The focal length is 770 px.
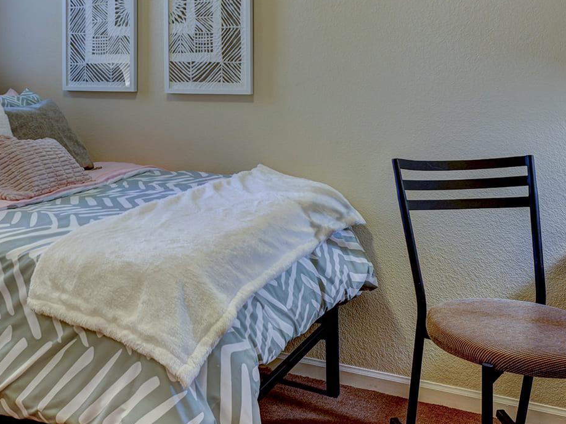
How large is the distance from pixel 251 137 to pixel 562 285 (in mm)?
1231

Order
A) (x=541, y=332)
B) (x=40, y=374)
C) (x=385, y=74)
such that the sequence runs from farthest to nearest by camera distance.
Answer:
(x=385, y=74)
(x=541, y=332)
(x=40, y=374)

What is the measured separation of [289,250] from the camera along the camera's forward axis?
226 centimetres

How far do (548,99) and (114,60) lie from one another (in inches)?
66.7

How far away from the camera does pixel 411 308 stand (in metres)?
3.06

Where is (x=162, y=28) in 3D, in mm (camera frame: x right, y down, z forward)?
(-518, -778, 3247)

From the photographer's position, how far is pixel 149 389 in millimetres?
1634

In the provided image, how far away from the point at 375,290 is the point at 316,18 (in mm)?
1064

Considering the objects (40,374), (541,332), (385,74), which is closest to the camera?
(40,374)

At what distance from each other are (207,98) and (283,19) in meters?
0.44

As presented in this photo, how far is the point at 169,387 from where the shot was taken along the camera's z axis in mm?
1619

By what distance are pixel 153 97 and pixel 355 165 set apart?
92 centimetres

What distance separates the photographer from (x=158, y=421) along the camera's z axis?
1.61 metres

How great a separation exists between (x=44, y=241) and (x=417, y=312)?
129cm

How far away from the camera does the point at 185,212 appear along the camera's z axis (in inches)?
89.8

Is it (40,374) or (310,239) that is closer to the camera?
(40,374)

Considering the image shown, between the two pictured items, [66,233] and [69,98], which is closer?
[66,233]

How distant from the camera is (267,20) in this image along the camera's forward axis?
3.09m

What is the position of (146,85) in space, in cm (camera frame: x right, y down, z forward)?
(-60, -55, 331)

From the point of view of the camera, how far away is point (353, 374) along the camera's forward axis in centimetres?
315

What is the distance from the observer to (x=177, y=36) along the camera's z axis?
3200mm

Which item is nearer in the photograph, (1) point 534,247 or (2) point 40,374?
(2) point 40,374

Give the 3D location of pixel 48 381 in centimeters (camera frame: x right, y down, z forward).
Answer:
(-56, 40, 176)
